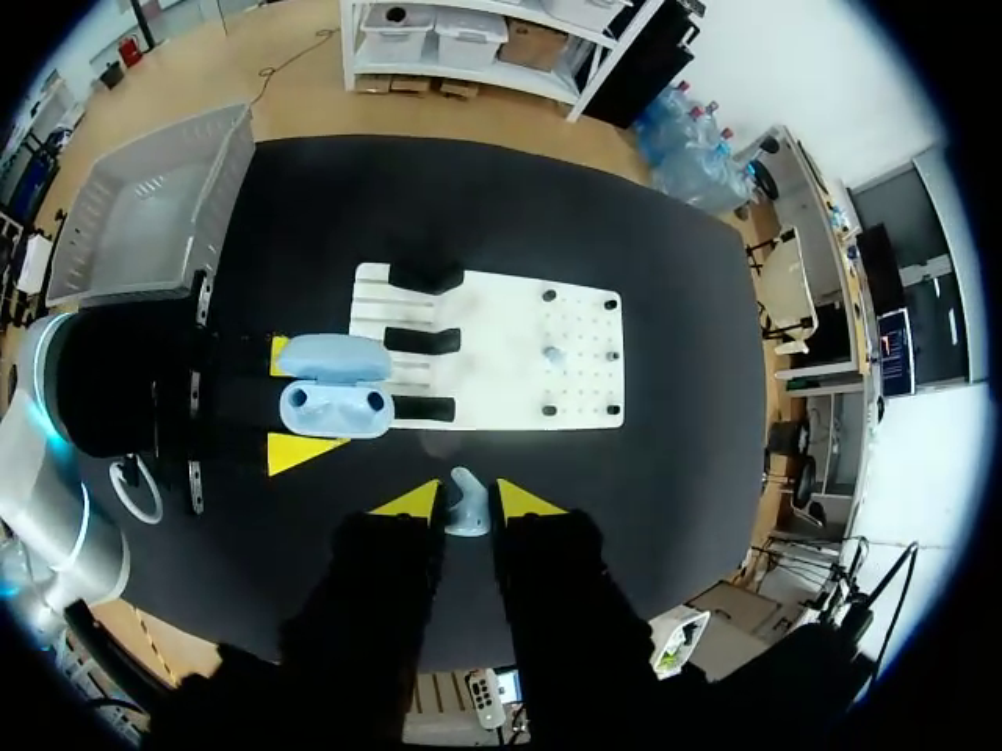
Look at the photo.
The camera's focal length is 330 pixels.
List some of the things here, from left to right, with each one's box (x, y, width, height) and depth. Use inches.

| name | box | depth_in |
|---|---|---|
| white plastic board | [349, 263, 276, 167] | 13.1 |
| cardboard box | [438, 78, 41, 22] | 45.6 |
| plastic water bottle | [665, 105, 41, 48] | 41.5 |

